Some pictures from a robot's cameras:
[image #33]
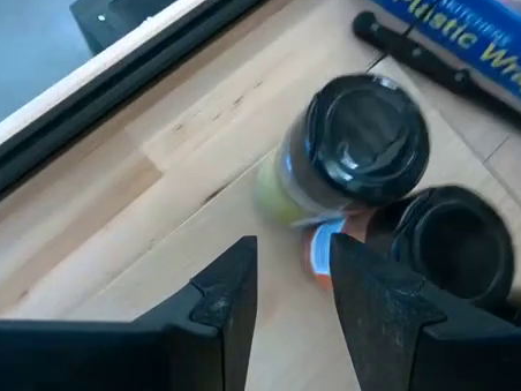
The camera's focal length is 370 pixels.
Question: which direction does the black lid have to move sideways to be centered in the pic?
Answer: Left

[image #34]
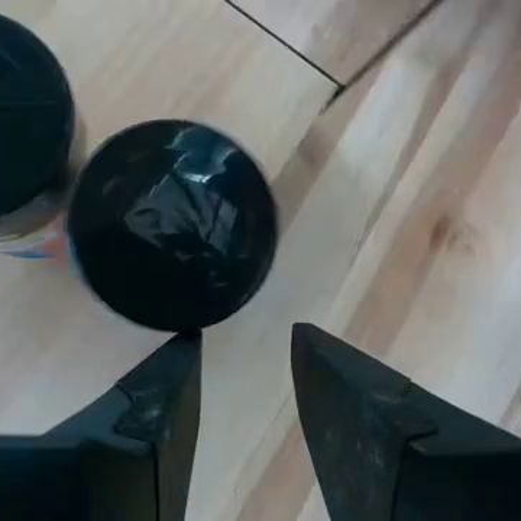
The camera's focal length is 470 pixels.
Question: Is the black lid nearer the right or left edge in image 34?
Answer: Left

